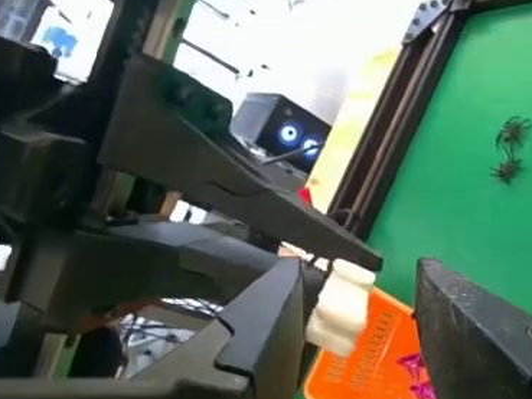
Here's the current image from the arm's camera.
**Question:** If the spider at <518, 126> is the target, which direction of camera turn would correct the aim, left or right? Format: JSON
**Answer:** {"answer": "right"}

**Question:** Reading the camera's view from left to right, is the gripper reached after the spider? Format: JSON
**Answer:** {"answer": "no"}

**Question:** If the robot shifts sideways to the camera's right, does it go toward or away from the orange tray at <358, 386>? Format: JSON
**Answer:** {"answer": "toward"}

